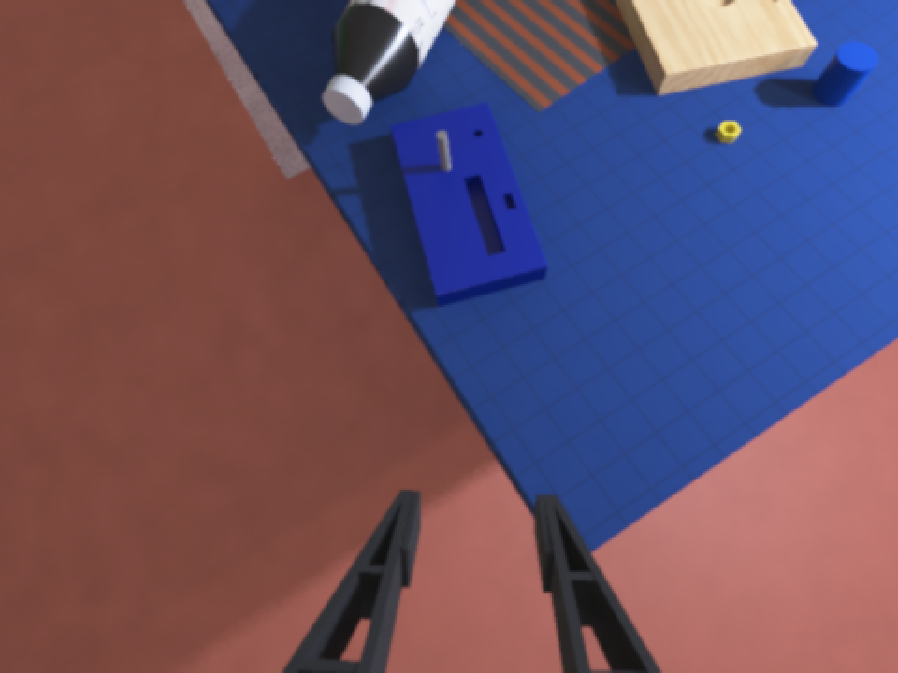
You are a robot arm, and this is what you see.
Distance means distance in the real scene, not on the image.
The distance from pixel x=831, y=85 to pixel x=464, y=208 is 27.2 cm.
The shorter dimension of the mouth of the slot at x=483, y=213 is 1.1 cm.
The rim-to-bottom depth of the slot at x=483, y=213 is 1.1 cm.
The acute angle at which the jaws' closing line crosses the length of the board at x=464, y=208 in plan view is 73 deg.
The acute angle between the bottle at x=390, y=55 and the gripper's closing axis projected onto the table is 70 deg.
